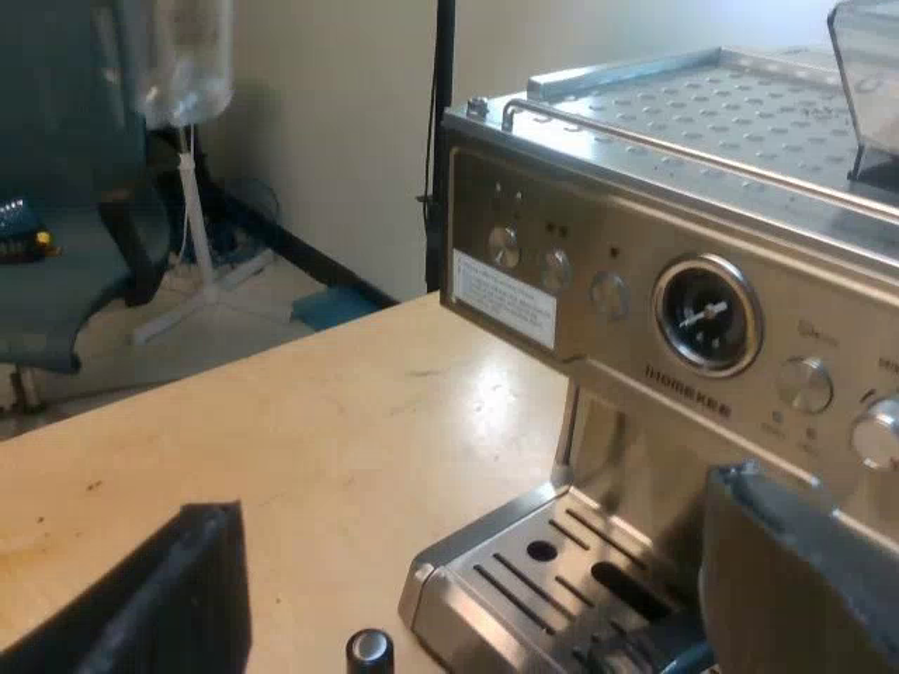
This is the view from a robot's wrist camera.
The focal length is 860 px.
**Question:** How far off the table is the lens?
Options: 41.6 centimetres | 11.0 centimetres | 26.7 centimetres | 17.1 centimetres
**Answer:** 41.6 centimetres

